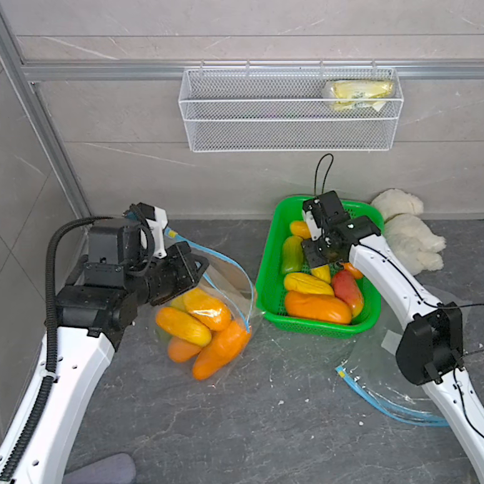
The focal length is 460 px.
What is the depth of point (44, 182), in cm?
107.4
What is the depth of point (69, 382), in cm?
45.7
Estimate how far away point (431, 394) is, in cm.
73.4
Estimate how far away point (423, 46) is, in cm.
91.7
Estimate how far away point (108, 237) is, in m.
0.544
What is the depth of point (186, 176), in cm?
116.4
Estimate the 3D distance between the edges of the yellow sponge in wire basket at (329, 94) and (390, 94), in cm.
11.6
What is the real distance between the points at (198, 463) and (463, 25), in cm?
97.2
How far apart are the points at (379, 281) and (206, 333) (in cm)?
34.6
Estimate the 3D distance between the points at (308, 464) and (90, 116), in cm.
87.1
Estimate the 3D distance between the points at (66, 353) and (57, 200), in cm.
79.3
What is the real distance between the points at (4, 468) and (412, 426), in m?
0.698
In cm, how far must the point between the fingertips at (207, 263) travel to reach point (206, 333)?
18.6
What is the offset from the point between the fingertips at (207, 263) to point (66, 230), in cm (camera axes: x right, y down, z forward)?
-15.7, -4.4, -16.4
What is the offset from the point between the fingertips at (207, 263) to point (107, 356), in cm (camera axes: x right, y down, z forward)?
-7.0, 10.1, -25.0
